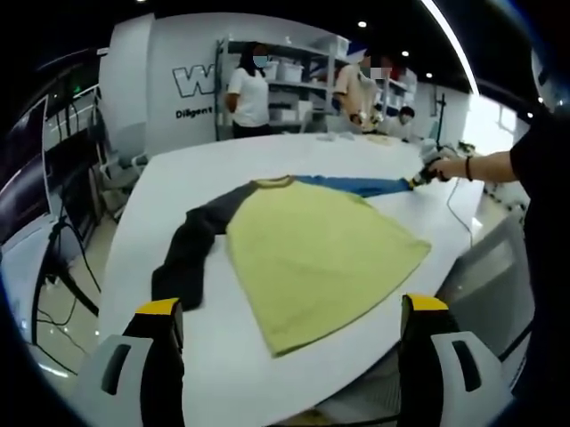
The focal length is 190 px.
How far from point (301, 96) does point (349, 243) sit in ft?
10.327

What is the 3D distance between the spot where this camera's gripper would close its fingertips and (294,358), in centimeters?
12.8

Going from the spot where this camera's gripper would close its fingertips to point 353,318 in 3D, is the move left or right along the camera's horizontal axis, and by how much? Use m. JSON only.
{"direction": "right", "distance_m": 0.089}

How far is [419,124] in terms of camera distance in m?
4.101

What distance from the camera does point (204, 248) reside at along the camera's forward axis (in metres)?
0.302

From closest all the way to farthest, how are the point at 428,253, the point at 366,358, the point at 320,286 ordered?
the point at 366,358 < the point at 320,286 < the point at 428,253

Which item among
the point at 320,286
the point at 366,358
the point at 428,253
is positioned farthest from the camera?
the point at 428,253

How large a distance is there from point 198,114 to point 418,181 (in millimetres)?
2645

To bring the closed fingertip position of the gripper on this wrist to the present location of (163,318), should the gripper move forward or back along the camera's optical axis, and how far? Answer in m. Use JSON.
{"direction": "back", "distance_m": 0.054}

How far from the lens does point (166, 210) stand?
411 mm

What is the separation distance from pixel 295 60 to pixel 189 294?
3.375 meters

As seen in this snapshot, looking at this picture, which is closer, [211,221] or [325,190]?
[211,221]

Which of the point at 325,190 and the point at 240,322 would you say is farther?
the point at 325,190

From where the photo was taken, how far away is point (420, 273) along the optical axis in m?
0.276

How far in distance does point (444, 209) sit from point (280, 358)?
0.641m

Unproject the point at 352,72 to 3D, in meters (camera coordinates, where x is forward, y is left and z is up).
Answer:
(1.327, -0.587, 1.311)

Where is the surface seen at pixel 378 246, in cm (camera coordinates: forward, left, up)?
(33.4, -17.4, -6.4)

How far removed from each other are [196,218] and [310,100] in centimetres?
325.1

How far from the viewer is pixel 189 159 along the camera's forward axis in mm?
753

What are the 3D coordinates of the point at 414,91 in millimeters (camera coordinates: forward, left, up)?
(3635, -3565, 3477)

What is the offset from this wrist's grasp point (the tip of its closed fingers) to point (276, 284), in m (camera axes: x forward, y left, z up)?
(0.138, 0.015, -0.052)

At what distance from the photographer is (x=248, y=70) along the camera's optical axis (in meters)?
1.282

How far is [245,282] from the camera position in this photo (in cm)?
26.3

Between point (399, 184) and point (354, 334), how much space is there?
1.842 feet

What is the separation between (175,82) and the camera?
1.705m

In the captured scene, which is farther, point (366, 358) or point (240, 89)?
point (240, 89)

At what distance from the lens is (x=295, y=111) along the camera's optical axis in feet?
7.740
